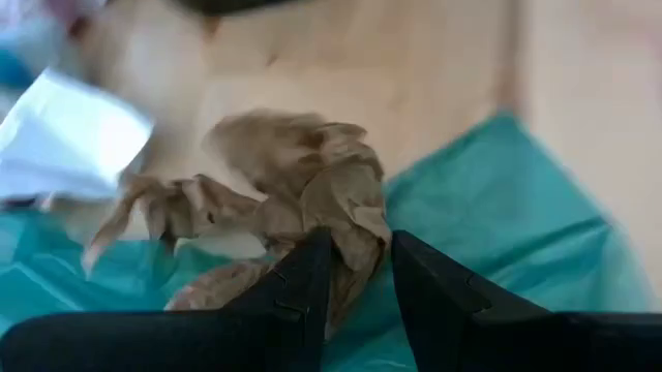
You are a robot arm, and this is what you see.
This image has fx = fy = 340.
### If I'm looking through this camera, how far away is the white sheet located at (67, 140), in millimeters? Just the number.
134

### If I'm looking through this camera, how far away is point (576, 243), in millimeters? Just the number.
112

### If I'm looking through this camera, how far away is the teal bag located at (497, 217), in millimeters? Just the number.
118

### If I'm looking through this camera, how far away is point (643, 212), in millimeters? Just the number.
112

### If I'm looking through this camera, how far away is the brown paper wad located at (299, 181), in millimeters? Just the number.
122

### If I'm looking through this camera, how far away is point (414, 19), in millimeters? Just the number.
147

